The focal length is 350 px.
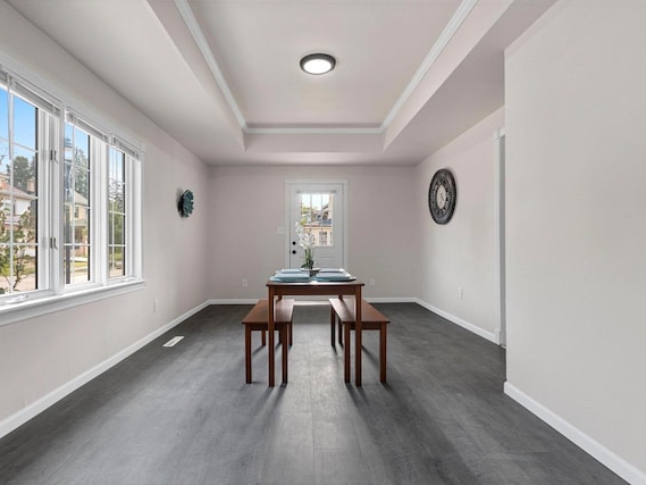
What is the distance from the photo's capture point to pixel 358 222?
5868mm

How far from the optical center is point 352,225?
586cm

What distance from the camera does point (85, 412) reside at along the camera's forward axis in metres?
2.02

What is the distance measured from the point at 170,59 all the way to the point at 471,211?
11.2 feet

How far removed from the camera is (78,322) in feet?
7.85

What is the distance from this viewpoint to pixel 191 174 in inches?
192

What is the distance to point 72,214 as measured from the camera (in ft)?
7.96

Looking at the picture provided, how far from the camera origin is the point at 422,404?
220 centimetres

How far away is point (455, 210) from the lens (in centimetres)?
448

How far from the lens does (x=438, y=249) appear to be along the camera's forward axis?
16.4ft

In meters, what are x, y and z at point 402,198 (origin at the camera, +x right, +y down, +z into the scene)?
(1.33, -0.75, 5.91)

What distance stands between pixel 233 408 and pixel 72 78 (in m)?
2.48

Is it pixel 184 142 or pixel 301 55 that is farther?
pixel 184 142

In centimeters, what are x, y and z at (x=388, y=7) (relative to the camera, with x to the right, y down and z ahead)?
(45, -161, 239)

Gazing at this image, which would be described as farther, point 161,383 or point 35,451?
point 161,383

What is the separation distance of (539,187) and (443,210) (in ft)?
8.83

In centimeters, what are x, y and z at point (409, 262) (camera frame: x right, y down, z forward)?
(145, 35, 592)

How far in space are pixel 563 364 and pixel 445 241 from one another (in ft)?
9.83

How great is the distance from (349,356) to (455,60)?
2306 millimetres

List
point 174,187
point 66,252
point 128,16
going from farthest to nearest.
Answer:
point 174,187
point 66,252
point 128,16

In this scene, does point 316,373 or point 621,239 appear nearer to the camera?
point 621,239

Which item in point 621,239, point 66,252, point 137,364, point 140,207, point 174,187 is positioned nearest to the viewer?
point 621,239

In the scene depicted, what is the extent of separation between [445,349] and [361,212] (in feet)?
9.77
